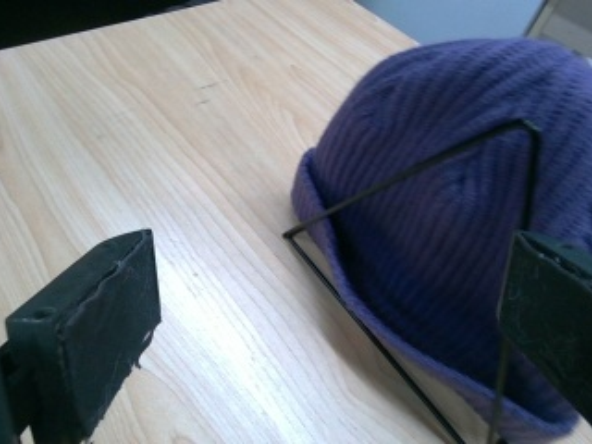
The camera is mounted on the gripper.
1. I need the actual distance from the point at (x=67, y=41) to the point at (x=476, y=215), not the on-screen one.
448 mm
2. depth of the point at (x=67, y=41)
423 mm
3. Pick the nearer of the point at (x=557, y=283) and the point at (x=476, y=215).
the point at (x=557, y=283)
